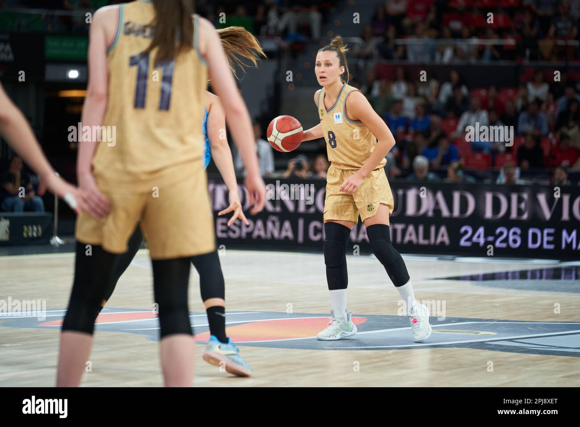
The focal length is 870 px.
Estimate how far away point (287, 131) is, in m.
6.660
